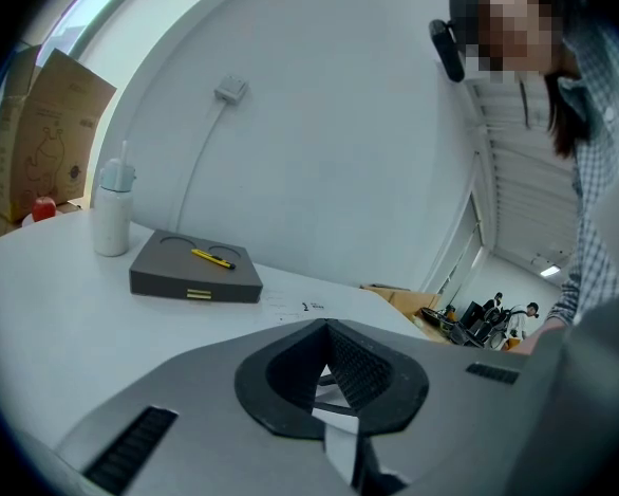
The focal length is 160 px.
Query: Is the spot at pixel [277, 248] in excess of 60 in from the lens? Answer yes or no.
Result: no
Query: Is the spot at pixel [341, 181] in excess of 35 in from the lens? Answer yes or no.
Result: no
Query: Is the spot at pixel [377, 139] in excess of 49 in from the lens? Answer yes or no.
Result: no
